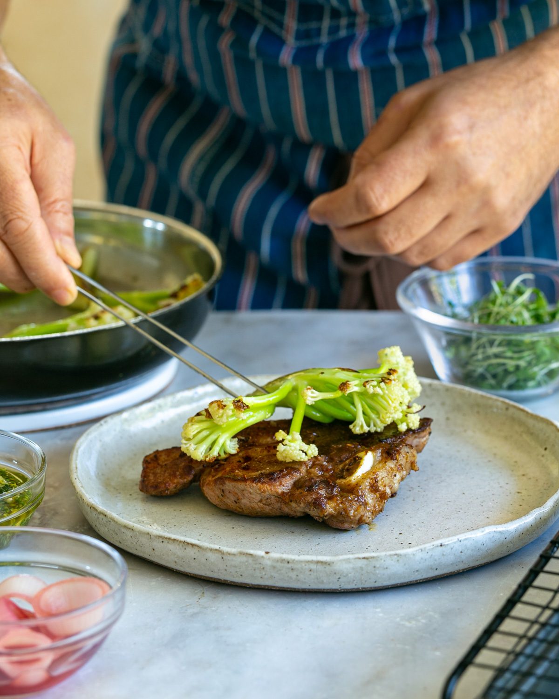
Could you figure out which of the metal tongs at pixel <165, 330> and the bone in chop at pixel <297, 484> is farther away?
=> metal tongs
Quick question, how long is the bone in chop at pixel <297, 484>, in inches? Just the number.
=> 5.7
